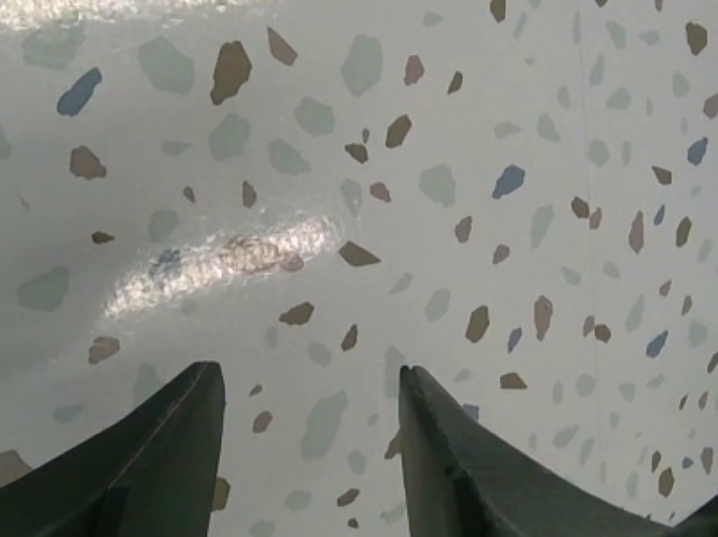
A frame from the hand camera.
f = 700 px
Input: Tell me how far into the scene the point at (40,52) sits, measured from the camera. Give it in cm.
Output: 18.5
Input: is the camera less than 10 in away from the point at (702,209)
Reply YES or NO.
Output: NO
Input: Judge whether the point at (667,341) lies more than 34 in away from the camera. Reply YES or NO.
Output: NO
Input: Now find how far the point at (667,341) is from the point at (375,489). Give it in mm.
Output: 191
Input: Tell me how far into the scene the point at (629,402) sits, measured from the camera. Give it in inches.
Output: 14.4
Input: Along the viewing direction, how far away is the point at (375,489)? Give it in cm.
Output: 27.9
